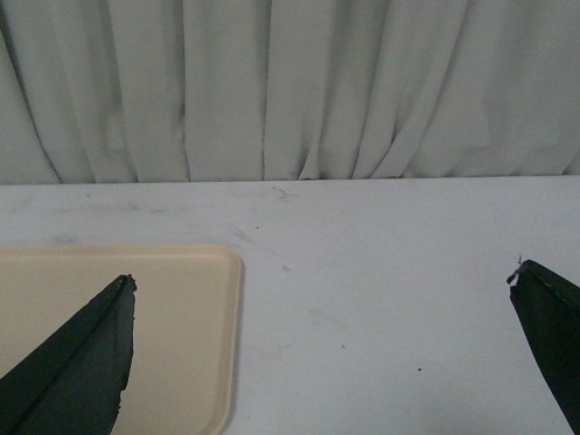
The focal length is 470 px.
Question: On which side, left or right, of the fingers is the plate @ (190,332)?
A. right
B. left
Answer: B. left

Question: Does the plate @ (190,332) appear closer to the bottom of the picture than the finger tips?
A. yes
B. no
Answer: A. yes

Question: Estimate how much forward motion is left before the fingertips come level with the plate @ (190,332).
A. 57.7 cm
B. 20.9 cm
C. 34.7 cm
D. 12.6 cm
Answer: B. 20.9 cm

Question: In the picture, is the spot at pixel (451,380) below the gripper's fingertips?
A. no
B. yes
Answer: B. yes

